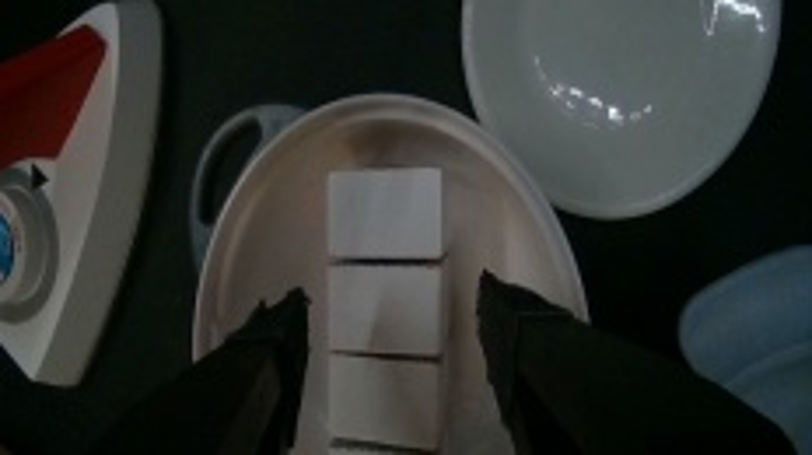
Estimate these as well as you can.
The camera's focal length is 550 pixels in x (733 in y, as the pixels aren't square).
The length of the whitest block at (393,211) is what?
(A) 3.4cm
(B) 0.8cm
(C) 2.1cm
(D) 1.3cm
A
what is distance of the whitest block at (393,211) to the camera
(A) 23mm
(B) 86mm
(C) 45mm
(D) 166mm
D
